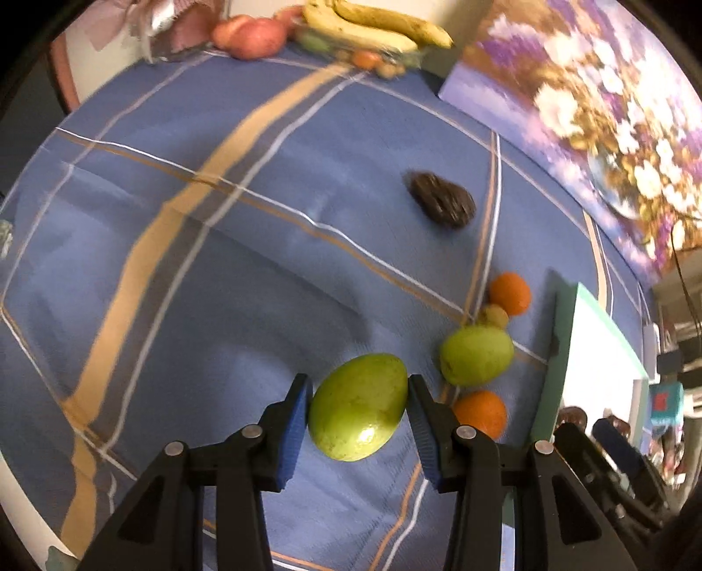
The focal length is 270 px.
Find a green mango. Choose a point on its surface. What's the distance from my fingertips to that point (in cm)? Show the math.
Where the fingertips would meet: pixel (354, 378), depth ≈ 13.1 cm
Green mango: pixel (358, 406), depth ≈ 9.4 cm
Forward = object depth − fingertip depth = 9.4 − 13.1 = -3.7 cm
Right of the fingertips ≈ 0.1 cm
Down from the fingertips ≈ 0.1 cm
Distance = √(forward² + right² + down²) = √((-3.7)² + 0.1² + 0.1²) = 3.7 cm
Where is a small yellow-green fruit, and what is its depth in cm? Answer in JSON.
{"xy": [493, 316], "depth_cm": 16.8}
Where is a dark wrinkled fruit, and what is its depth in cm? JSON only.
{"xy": [443, 200], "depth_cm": 18.3}
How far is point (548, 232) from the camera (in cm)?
23.9
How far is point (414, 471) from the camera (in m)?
0.148
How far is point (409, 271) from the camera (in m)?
0.182
